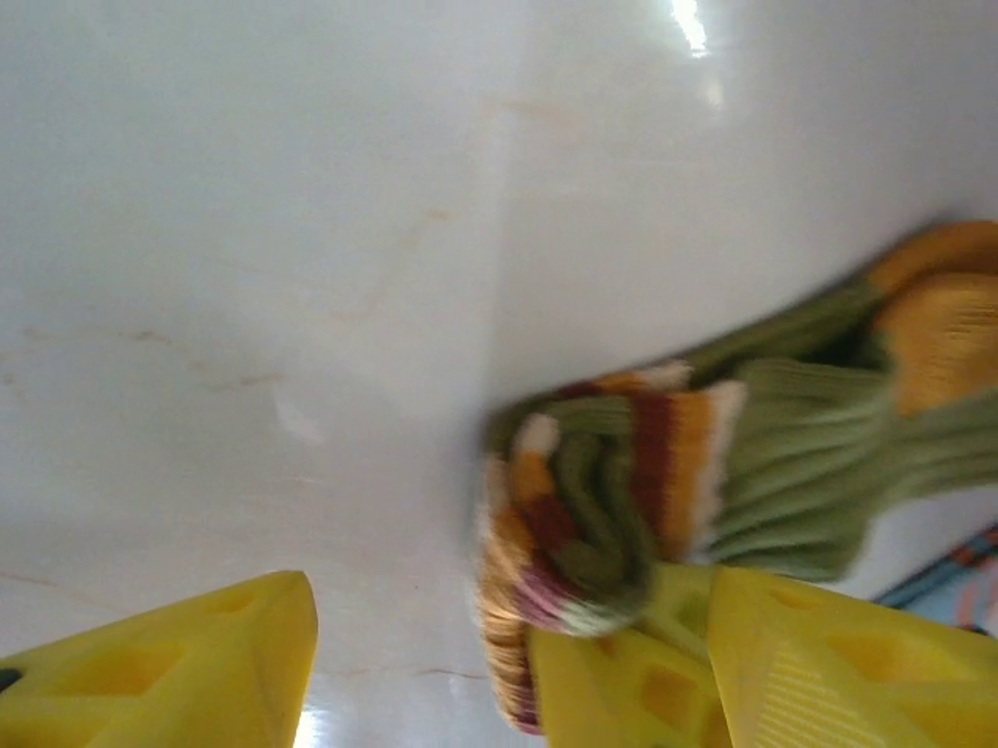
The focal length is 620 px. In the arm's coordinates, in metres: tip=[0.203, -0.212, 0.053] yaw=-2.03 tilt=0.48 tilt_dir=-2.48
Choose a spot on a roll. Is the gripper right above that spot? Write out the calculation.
Roll: pixel (579, 530)
Going straight down, the gripper lands at: (429, 452)
Offset right in the picture ≈ 0.020 m
Offset up in the picture ≈ -0.006 m
Picture right, in the arm's axes = (cos(yaw), sin(yaw)) = (cos(-2.03), sin(-2.03)) = (-0.443, -0.896)
Picture up, in the arm's axes = (-sin(yaw), cos(yaw)) = (0.896, -0.443)
Move = offset right × picture right + offset up × picture up = 0.020 × (-0.443, -0.896) + (-0.006) × (0.896, -0.443) = (-0.014, -0.015) m
New position = tip + move = (0.203, -0.212) + (-0.014, -0.015) = (0.189, -0.227) m
Distance to move = √((-0.014)² + (-0.015)²) = 0.021 m
Lined up (within 0.02 m)? 0.021 ≥ 0.02, so no
